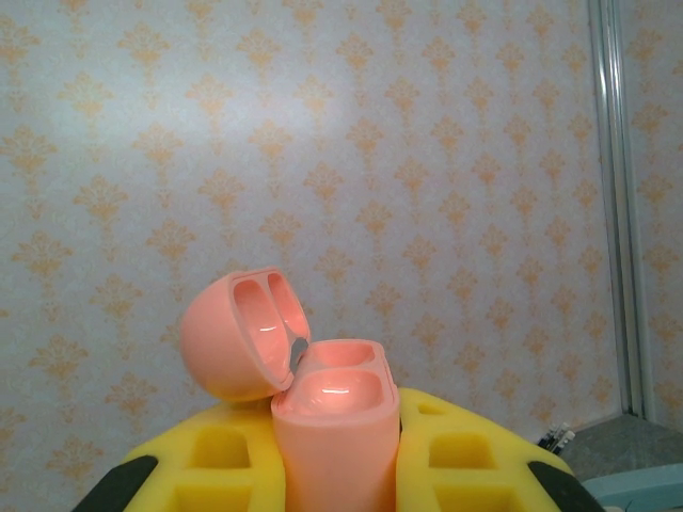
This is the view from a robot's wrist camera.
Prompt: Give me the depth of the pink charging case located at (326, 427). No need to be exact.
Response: 6 centimetres

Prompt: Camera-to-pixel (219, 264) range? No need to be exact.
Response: 56 centimetres

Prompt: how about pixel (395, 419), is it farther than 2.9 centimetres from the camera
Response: yep

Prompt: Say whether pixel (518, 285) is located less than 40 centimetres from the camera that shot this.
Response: nope

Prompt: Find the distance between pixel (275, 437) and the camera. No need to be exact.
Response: 7 centimetres

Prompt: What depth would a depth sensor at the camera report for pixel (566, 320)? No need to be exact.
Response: 76 centimetres

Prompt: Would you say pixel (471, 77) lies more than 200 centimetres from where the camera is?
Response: nope

